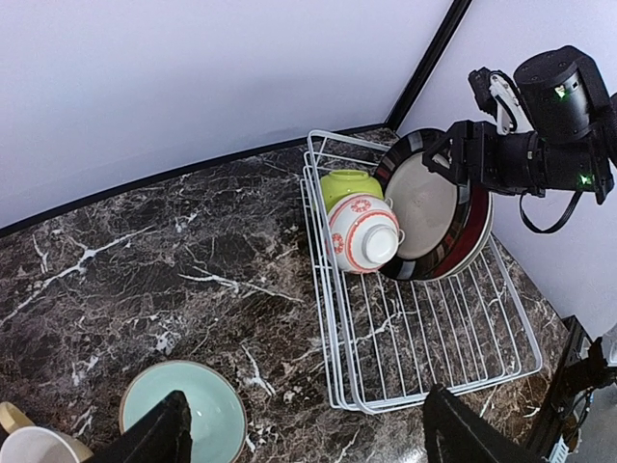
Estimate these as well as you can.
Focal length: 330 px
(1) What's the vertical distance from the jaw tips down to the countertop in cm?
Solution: 28.7 centimetres
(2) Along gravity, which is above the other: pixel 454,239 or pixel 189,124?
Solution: pixel 454,239
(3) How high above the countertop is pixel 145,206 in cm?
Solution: 0.0 centimetres
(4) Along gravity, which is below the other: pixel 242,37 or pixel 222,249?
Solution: pixel 222,249
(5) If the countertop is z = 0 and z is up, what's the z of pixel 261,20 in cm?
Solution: 24.5 centimetres
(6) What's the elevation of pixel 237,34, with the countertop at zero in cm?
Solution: 22.1 centimetres
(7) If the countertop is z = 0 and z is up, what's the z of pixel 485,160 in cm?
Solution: 27.2 centimetres
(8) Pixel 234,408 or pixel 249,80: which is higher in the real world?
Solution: pixel 249,80
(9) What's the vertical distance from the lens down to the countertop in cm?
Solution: 38.7 centimetres
